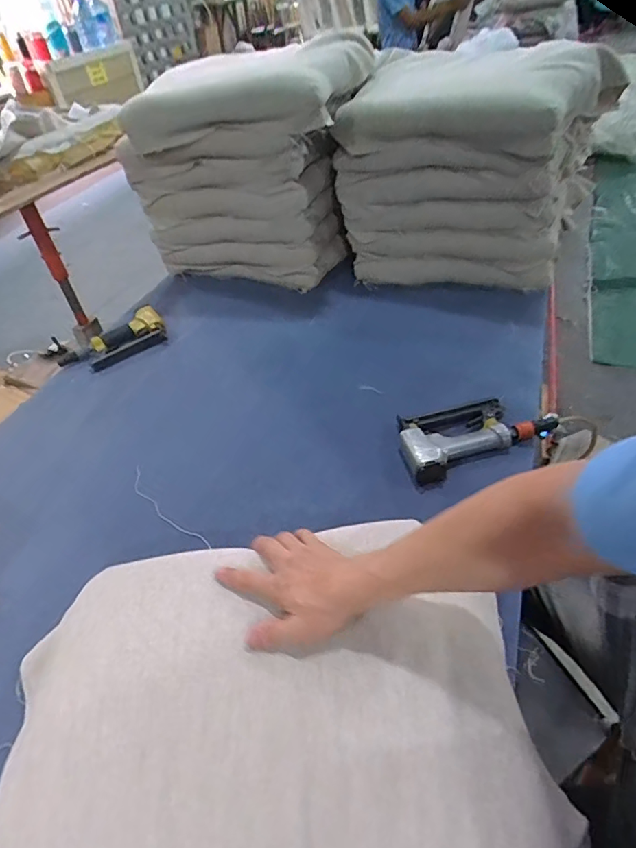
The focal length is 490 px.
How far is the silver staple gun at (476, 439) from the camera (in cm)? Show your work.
Edges: (400, 455), (559, 420)
True span ≈ 27.2 cm
Span in the image = √((559 − 400)² + (455 − 420)²) = 163 px
Depth = focal length × true span / span in the image = 490 × 27.2 / 163 = 81.8 cm
